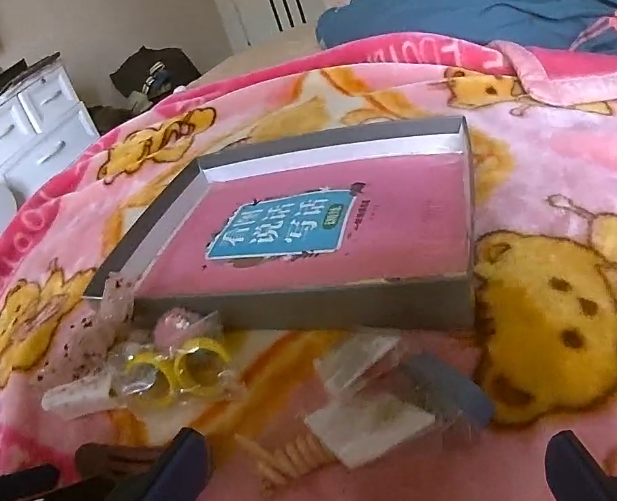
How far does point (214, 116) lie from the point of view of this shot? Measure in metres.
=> approximately 0.703 m
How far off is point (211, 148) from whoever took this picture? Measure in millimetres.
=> approximately 590 mm
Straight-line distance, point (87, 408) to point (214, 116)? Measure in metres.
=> approximately 0.561 m
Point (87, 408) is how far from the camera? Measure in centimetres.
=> approximately 26.0 cm
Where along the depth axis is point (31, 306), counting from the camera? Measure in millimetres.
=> approximately 440 mm
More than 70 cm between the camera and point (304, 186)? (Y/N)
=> N
